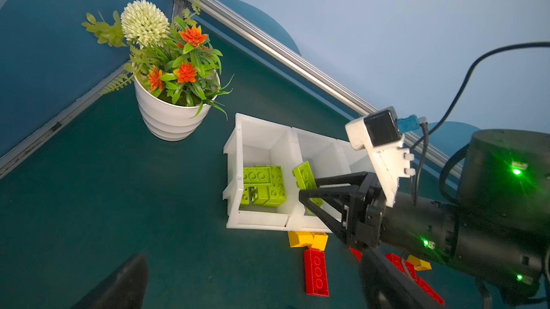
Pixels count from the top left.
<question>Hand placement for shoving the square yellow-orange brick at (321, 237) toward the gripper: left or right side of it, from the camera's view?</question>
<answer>right</answer>
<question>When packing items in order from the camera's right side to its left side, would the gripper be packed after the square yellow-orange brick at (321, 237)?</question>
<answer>yes</answer>
